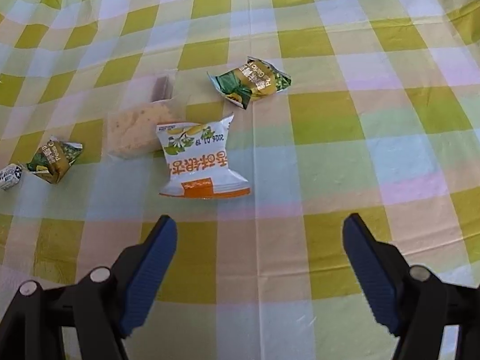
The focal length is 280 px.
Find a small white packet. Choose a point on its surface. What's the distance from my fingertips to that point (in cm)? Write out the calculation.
Where the fingertips would meet: pixel (262, 224), depth ≈ 12.9 cm
Small white packet: pixel (195, 148), depth ≈ 17.9 cm
Ahead = object depth - fingertip depth = 17.9 - 12.9 = 5.0 cm
Right of the fingertips ≈ -4.4 cm
Down from the fingertips ≈ -3.7 cm
Straight-line distance = √(ahead² + right² + down²) = √(5.0² + (-4.4)² + (-3.7)²) = 7.6 cm
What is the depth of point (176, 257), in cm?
16.4
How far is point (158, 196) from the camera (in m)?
0.192
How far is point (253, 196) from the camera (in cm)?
18.5
